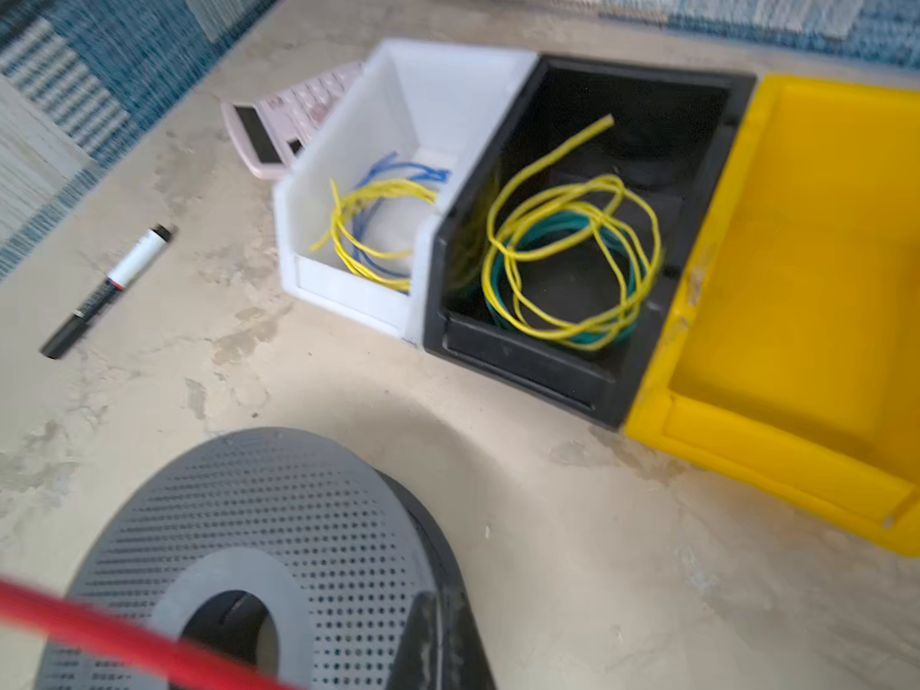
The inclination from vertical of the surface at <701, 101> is 13 degrees.
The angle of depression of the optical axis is 60 degrees.
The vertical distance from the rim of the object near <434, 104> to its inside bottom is 6.7 cm.
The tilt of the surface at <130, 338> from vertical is 90 degrees.
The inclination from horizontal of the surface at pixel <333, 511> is 1 degree.
